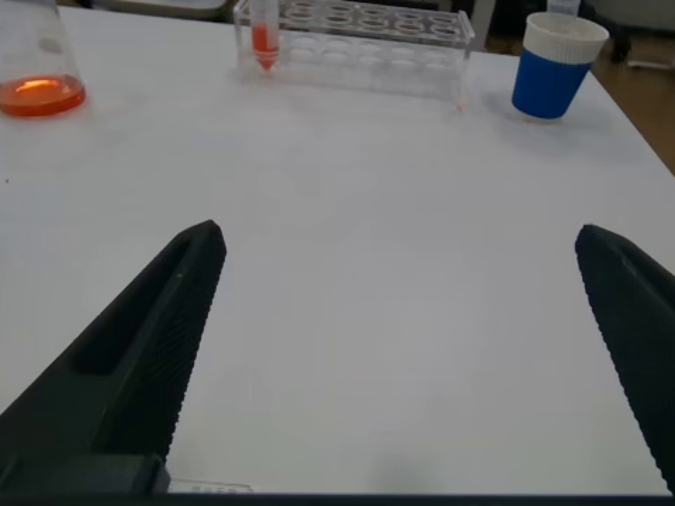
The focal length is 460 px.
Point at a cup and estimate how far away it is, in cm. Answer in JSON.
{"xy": [564, 40], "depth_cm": 41.8}
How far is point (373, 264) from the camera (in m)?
0.31
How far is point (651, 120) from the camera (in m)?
2.22
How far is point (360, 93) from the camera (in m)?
0.50
